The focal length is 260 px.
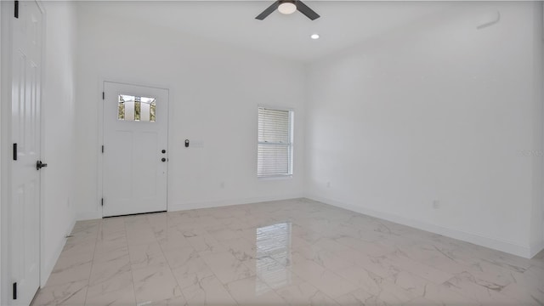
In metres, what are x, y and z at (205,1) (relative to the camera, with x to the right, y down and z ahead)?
(-0.90, -2.04, 3.49)

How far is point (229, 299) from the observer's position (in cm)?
193

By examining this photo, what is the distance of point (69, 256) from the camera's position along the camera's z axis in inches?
103

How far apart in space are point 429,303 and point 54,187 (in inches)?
132

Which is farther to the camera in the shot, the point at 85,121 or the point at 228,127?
the point at 228,127

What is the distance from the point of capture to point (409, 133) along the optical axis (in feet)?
13.0

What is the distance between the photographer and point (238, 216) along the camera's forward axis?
14.0 ft

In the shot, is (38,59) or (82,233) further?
(82,233)

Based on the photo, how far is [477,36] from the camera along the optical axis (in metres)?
3.25

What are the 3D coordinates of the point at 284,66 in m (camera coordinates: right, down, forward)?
(0.27, -1.89, 5.67)

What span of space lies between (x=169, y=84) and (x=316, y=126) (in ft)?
9.93

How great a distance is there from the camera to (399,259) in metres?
2.70

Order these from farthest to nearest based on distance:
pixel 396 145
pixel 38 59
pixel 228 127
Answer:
pixel 228 127 > pixel 396 145 > pixel 38 59

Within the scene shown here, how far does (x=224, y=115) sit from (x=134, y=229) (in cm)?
247

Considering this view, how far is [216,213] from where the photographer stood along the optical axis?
4.40 meters

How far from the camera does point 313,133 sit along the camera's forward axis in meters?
5.72

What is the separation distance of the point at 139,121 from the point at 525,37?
5.17 metres

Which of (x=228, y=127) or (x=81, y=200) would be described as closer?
(x=81, y=200)

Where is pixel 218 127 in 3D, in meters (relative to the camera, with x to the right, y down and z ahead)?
(-1.02, -0.47, 4.90)

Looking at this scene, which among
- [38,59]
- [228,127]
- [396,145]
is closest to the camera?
[38,59]

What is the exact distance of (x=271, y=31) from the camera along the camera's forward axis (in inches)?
169

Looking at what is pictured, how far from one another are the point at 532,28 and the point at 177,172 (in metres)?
5.08

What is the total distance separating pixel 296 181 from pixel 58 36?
4639 mm
